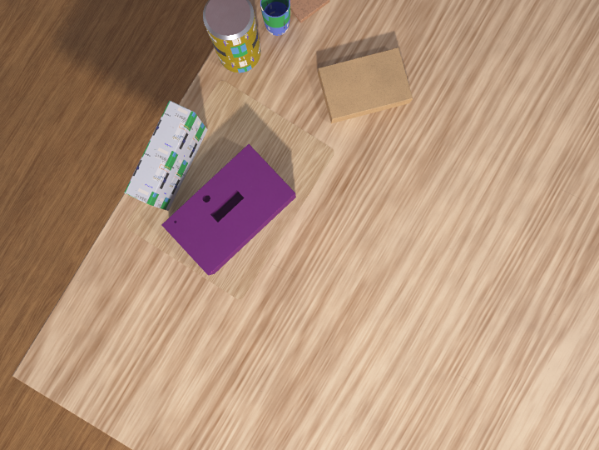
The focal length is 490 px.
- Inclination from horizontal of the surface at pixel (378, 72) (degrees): 0
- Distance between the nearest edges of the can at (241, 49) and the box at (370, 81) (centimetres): 9.1
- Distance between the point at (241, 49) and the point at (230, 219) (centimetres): 23.2
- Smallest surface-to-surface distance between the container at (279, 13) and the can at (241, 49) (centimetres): 1.9
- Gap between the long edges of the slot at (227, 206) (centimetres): 1.6
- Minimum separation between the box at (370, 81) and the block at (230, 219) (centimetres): 11.6
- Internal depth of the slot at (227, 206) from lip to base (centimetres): 3.1
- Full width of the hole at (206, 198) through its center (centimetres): 1.1
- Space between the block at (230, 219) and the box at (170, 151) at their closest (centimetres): 2.0
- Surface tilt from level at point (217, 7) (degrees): 0
